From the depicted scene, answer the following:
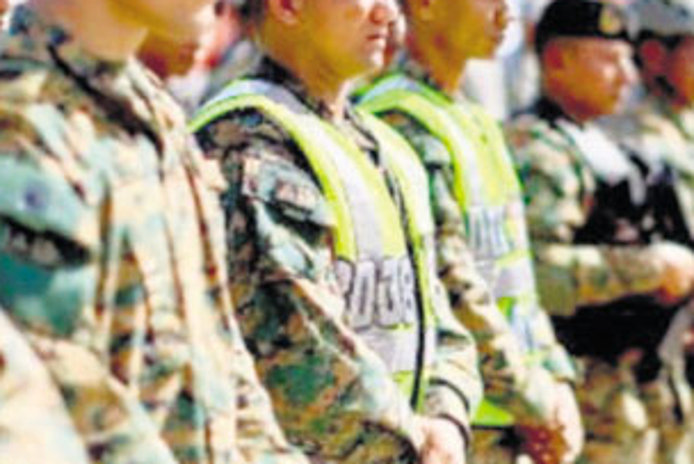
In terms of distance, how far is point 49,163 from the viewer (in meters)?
2.08

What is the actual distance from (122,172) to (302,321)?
0.83 meters

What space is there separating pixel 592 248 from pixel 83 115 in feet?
9.42

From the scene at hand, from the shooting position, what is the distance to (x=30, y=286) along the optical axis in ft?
6.74

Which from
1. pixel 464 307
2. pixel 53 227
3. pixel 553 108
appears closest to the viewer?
pixel 53 227

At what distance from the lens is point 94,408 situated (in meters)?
2.08

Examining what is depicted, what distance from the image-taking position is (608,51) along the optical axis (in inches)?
194

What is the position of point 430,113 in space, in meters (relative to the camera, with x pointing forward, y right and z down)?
(4.03, 0.18, -0.26)

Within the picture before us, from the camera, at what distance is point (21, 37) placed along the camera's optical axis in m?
2.21

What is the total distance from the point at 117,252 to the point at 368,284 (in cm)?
112

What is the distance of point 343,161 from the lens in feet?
10.4

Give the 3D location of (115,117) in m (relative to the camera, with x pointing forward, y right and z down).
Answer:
(2.20, -0.28, -0.14)

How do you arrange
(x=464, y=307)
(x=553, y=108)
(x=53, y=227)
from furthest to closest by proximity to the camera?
(x=553, y=108)
(x=464, y=307)
(x=53, y=227)

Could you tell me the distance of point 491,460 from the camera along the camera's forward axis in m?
4.21

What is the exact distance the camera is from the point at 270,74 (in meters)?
3.31

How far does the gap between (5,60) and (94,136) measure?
144mm

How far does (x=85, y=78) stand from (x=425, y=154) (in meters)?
1.84

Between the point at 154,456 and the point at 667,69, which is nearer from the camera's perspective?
the point at 154,456

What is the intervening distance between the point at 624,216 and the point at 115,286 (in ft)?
9.90

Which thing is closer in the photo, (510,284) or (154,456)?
(154,456)

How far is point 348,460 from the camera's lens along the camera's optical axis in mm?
3040

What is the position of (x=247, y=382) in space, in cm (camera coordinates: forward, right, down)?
(242, -13, 20)
